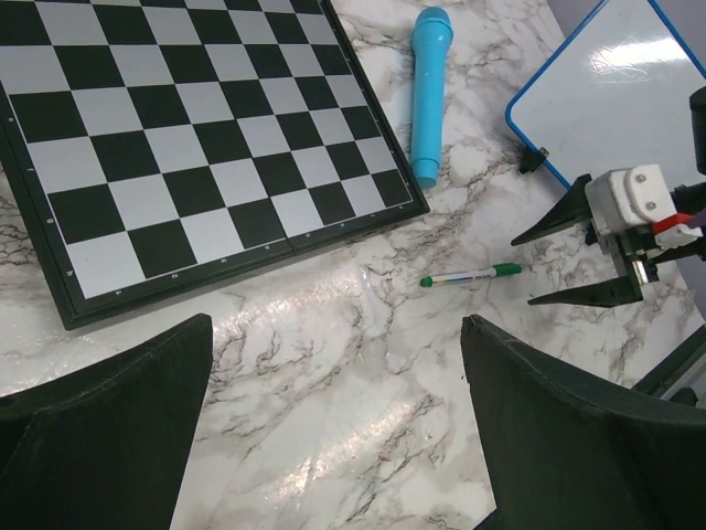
Check: the marker seen at column 503, row 269 lies to the left of the end effector? Return a boolean. false
Compute the depth of the marker seen at column 503, row 269 in camera coordinates. I need it in centimeters. Number only. 47.6
